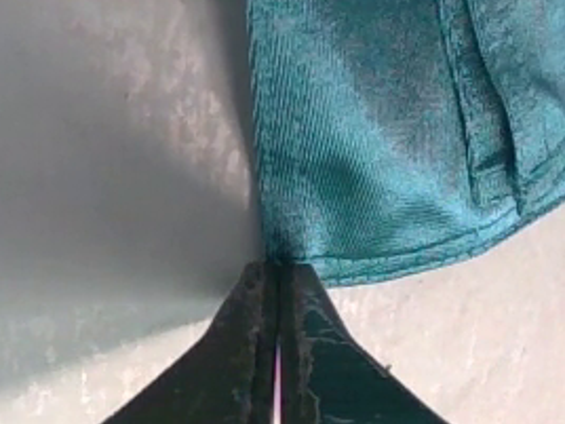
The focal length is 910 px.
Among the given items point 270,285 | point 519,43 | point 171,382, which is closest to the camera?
point 171,382

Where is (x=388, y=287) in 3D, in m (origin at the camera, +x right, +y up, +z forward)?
(0.020, -0.014, 0.172)

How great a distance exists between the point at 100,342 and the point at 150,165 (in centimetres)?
3.0

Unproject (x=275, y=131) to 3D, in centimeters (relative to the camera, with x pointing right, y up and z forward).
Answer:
(-0.1, 1.2, 13.7)

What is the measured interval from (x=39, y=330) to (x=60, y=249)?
0.01m

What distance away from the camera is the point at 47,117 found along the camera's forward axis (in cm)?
11.8

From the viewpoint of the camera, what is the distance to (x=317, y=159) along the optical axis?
144 millimetres

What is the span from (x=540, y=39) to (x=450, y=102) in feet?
0.07

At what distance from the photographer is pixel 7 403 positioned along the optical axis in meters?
0.14

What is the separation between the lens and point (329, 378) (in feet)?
0.31

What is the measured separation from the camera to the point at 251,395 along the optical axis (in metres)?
0.09

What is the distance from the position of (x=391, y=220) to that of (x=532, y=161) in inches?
1.25

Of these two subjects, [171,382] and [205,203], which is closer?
[171,382]

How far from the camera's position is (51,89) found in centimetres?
11.6

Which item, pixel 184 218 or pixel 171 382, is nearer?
pixel 171 382

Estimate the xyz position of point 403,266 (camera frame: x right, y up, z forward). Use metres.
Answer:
(0.022, -0.010, 0.166)

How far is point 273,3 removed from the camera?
12.6cm

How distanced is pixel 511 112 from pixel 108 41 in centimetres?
7.5

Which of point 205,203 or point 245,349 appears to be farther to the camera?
point 205,203

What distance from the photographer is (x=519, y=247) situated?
0.19 meters

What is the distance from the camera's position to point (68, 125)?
0.395ft

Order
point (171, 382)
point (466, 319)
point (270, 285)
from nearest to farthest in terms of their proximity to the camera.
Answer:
point (171, 382)
point (270, 285)
point (466, 319)

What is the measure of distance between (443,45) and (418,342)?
66mm
